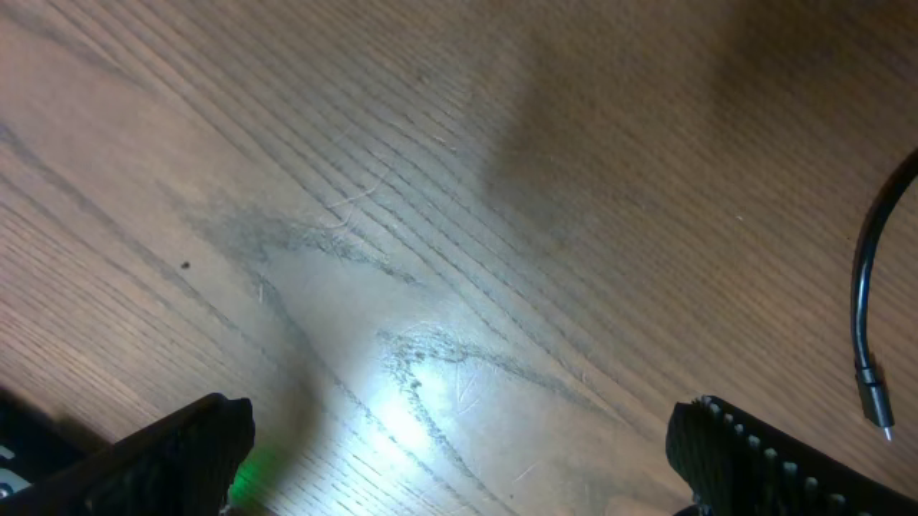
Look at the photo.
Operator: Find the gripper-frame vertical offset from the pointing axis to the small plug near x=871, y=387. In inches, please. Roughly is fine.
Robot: down: 2
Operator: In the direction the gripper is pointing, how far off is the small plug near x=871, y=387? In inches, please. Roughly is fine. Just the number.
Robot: 3
